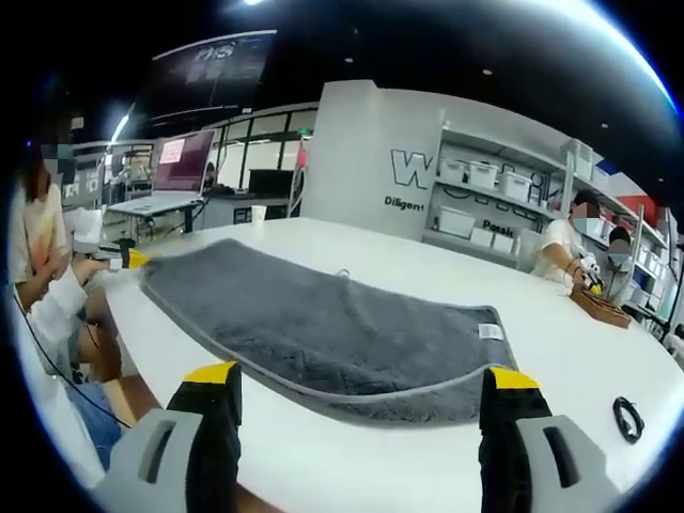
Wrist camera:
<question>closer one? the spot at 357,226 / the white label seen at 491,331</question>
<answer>The white label seen at 491,331 is nearer the lens.</answer>
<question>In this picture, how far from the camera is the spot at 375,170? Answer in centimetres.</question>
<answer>276.8 centimetres.</answer>
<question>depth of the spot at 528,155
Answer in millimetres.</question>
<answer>Depth: 1643 millimetres.</answer>
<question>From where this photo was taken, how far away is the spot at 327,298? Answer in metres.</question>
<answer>Approximately 0.400 metres.</answer>
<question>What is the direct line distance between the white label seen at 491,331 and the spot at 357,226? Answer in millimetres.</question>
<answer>They're about 2792 millimetres apart.</answer>
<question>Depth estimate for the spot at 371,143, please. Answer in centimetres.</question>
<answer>It's 263.0 centimetres away.</answer>
